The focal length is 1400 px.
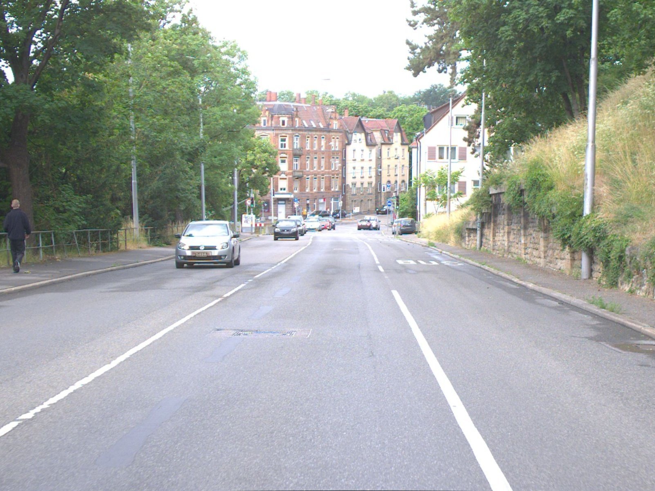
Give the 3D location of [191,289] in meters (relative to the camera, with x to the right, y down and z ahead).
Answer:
(-2.85, 0.91, 29.49)

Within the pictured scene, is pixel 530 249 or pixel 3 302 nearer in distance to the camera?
pixel 3 302

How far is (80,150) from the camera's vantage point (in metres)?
47.6

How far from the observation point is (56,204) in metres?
44.7

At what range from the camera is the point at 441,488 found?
790 centimetres

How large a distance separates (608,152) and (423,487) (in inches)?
1179

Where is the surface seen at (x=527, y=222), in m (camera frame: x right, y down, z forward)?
(7.11, -0.80, 49.78)

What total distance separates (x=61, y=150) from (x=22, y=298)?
22895 mm

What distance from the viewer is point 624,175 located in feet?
116

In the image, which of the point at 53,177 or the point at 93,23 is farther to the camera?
the point at 53,177

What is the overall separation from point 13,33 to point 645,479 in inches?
1502

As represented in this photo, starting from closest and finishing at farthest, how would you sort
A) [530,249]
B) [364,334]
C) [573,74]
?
[364,334] → [530,249] → [573,74]

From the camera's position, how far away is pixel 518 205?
50.7 metres

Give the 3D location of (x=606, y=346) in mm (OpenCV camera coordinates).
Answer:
(3454, 1246, 17345)

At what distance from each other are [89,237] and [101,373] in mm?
39841

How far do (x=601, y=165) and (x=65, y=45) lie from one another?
57.8 feet

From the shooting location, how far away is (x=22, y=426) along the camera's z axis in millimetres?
9936

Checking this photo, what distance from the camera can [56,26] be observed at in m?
42.4

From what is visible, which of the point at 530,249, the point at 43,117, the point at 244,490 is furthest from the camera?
the point at 530,249

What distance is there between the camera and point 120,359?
14.8 meters

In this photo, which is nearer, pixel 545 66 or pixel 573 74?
pixel 573 74

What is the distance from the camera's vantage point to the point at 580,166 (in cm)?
3822

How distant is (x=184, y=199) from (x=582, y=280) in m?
41.0
